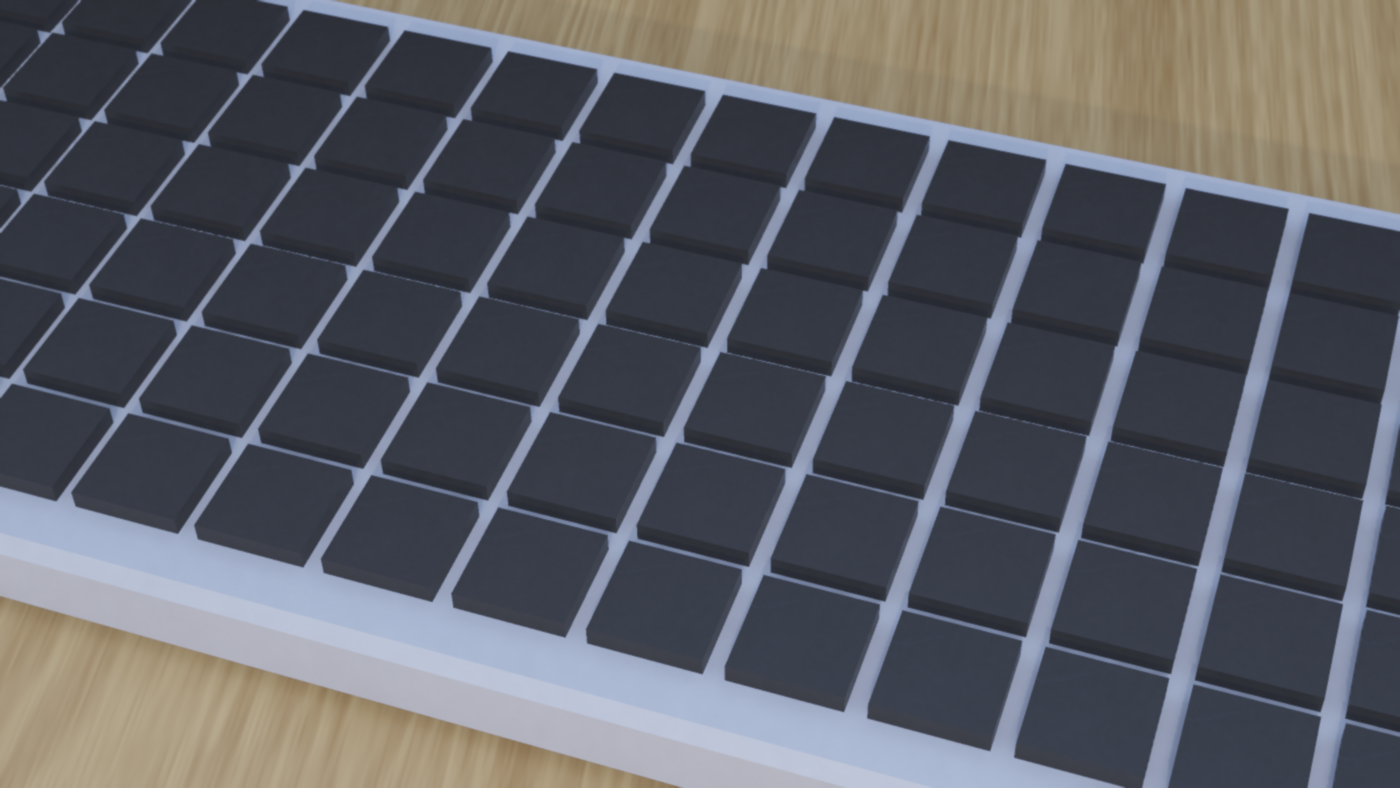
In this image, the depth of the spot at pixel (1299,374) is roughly 327 millimetres.
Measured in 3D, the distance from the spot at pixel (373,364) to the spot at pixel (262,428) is 21 millimetres.
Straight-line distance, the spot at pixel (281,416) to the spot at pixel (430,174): 55 millimetres.
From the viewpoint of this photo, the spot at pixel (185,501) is 313 millimetres away.
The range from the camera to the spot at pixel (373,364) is 334 millimetres.
